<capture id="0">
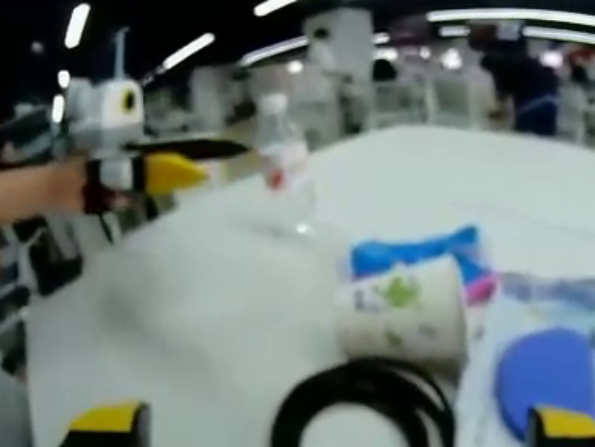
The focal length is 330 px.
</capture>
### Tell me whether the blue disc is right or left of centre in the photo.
Right

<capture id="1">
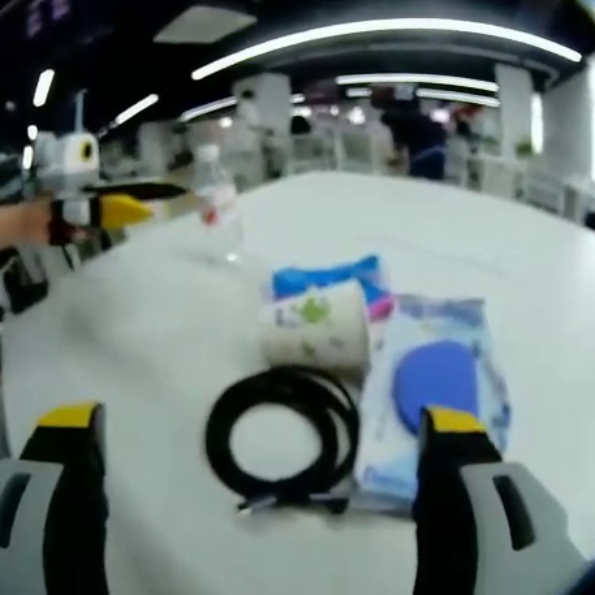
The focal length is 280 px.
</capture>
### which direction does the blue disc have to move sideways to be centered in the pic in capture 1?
Left

